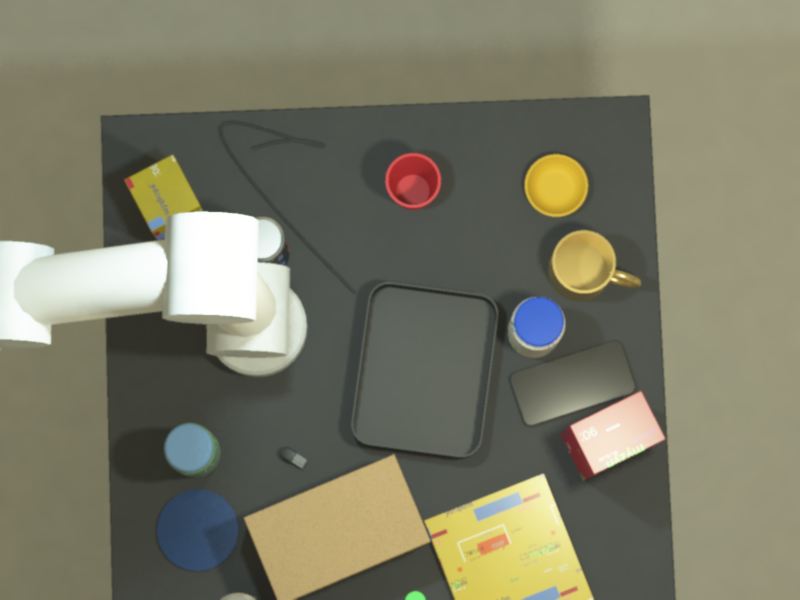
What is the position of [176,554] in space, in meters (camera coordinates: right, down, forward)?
(-0.269, 0.306, 2.836)

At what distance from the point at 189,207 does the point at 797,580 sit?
141.7cm

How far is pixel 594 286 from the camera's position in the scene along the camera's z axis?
113.16 inches

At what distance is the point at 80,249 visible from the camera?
378.6 centimetres

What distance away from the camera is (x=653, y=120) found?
3.810m

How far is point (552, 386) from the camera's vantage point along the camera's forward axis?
9.368 ft

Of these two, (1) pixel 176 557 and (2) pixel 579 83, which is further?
(2) pixel 579 83

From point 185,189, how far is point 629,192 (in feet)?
1.804

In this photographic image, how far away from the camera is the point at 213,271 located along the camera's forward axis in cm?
229.4

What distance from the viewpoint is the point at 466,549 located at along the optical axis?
282.5 cm

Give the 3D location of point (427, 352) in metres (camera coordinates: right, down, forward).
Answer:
(0.033, 0.064, 2.866)

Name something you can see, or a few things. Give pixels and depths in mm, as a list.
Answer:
- jar (192, 450): 2749 mm
- tray (424, 370): 2863 mm

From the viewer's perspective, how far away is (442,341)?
2.867 metres

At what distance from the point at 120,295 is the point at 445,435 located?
2.072 ft

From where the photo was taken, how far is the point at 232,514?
2.841 meters

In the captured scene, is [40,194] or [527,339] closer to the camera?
[527,339]

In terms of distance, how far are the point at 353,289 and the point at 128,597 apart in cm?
46.0
